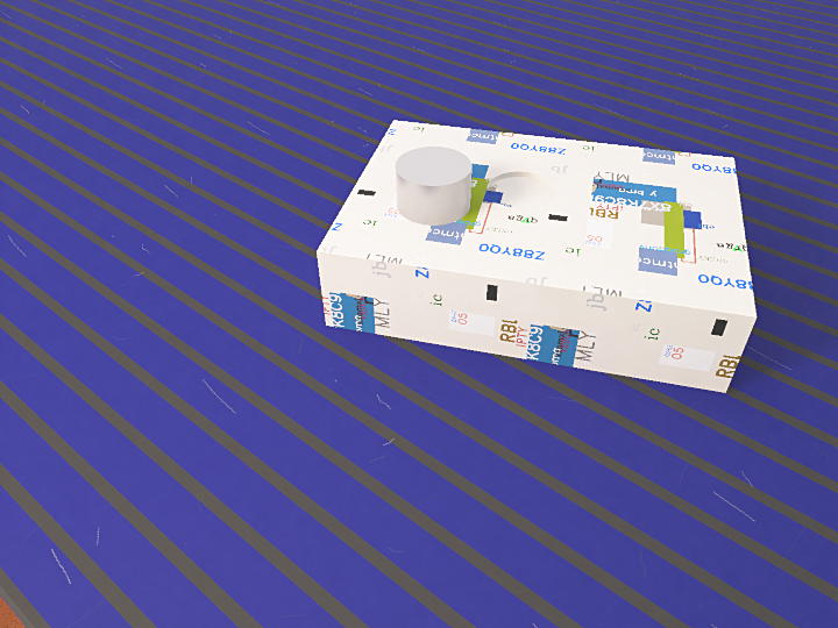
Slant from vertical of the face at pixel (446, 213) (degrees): 0
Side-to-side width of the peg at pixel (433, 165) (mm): 38
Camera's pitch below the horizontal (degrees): 42
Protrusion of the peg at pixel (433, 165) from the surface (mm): 23
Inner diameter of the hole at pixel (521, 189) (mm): 37
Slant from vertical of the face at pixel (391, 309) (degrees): 0
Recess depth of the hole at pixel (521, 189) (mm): 3
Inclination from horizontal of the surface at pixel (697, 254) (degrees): 0
